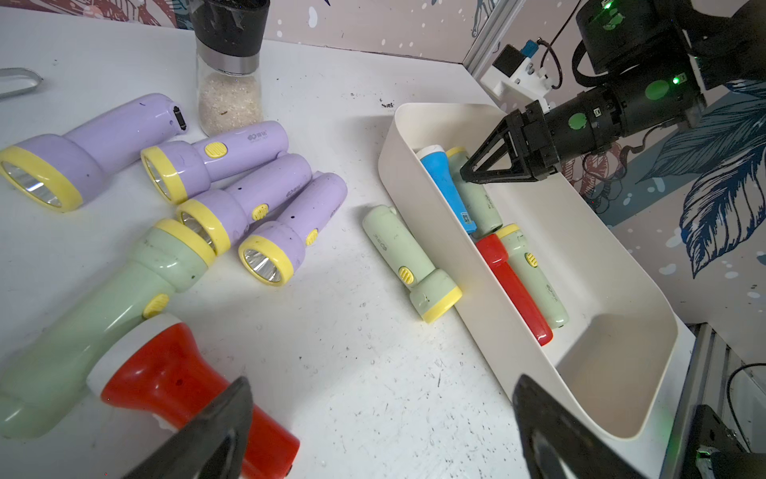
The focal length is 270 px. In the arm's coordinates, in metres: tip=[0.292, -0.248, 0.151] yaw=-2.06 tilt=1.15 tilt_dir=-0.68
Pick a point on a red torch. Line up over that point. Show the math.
Red torch: at (166, 381)
Spot straight below the gripper: (309, 418)
Error right in the image ≈ -0.087 m
Error up in the image ≈ 0.010 m
Image right, in the arm's axes = (cos(yaw), sin(yaw)) = (cos(-2.06), sin(-2.06)) = (-0.470, -0.883)
Image up, in the arm's axes = (-sin(yaw), cos(yaw)) = (0.883, -0.470)
Move = error right × image right + error up × image up = -0.087 × (-0.470, -0.883) + 0.010 × (0.883, -0.470) = (0.050, 0.072) m
New position = tip + move = (0.292, -0.248) + (0.050, 0.072) = (0.342, -0.176) m
Length of the move = √(0.050² + 0.072²) = 0.088 m
Already lined up (within 0.02 m)? 0.088 ≥ 0.02, so no
